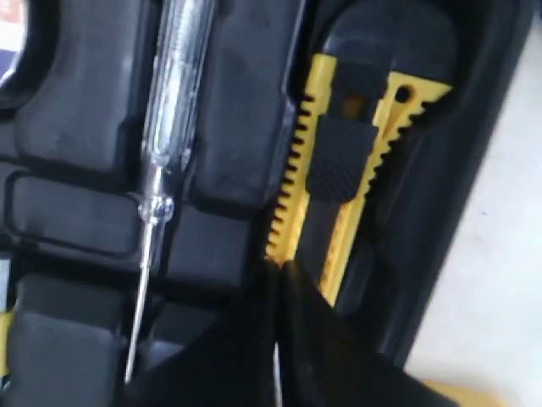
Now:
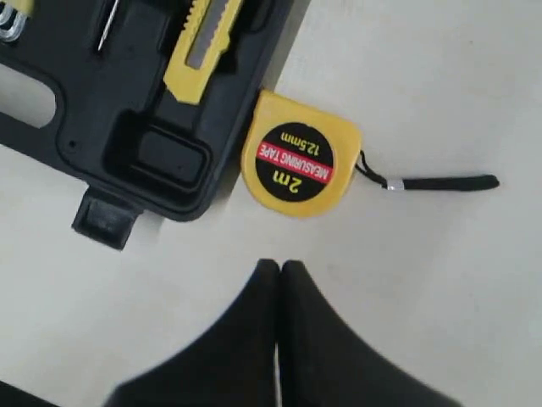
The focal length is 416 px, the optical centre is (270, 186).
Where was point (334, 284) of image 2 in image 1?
out of view
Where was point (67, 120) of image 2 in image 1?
out of view
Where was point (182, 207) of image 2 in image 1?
out of view
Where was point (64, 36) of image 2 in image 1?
[70, 393]
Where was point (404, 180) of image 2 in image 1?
out of view
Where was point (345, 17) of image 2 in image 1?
[478, 258]
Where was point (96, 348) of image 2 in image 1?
out of view
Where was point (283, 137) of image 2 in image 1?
out of view
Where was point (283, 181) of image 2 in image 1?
out of view
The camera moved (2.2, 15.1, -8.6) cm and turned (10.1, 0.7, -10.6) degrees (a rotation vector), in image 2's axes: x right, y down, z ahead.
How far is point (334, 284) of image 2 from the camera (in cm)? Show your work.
Same point in image 1: out of view, so can't triangulate
Estimated depth ≈ 24.0 cm
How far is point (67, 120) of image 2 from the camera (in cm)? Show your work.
Same point in image 1: out of view, so can't triangulate
Estimated depth ≈ 21.3 cm
